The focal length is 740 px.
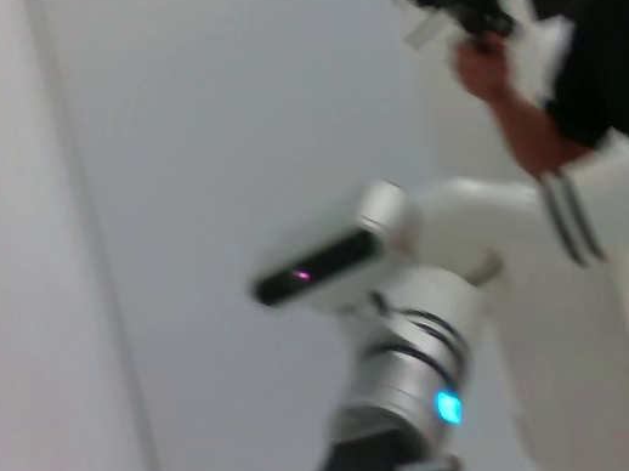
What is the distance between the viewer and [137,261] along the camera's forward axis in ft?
2.566

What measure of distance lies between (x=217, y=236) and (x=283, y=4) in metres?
0.249

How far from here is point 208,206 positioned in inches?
30.27

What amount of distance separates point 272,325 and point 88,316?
0.613 feet

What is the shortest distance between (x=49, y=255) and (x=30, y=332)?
3.37 inches

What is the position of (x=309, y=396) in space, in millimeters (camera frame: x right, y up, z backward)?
(-6, -163, -750)

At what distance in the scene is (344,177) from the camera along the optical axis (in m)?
0.746

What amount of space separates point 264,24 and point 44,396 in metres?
0.421

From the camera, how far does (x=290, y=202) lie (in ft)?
2.477

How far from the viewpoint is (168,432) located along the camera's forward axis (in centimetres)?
77.5

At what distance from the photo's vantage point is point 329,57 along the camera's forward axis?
0.750 metres

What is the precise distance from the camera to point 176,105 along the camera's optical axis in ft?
2.548

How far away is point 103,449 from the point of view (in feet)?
2.356

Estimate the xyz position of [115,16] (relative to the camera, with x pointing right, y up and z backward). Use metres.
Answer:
(-0.213, 0.235, -0.790)

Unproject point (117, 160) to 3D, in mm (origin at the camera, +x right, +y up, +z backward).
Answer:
(-211, 80, -786)

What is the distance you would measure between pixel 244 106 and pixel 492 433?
1.356 feet

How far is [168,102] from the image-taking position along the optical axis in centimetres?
77.8

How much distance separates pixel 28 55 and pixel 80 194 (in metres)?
0.155
